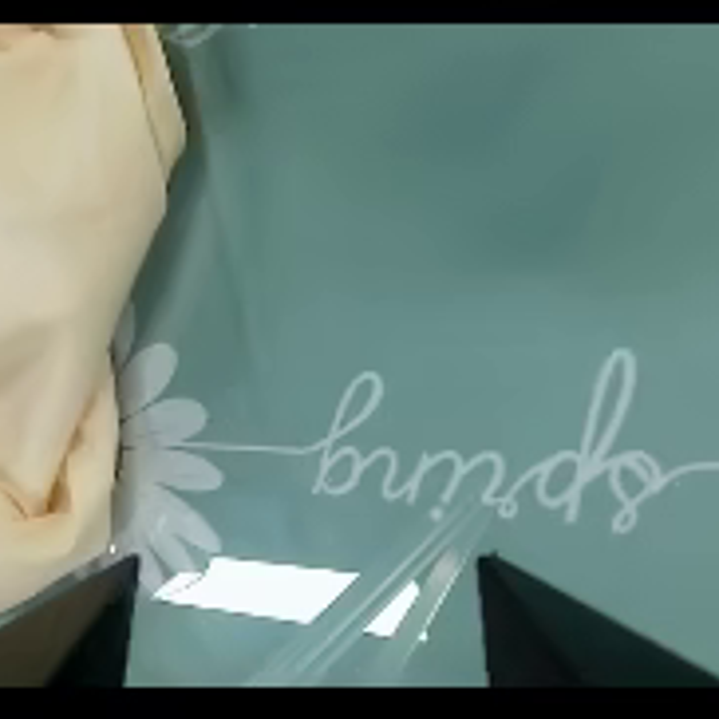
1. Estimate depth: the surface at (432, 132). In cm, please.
Estimated at 22.0 cm.
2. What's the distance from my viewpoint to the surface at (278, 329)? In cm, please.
I'd estimate 26.0 cm.
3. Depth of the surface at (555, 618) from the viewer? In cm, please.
It's roughly 15.9 cm from the lens.
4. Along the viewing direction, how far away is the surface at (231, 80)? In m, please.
Looks like 0.242 m.
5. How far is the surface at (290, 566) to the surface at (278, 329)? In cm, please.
About 7.9 cm apart.
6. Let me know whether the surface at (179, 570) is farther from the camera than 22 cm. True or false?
True.
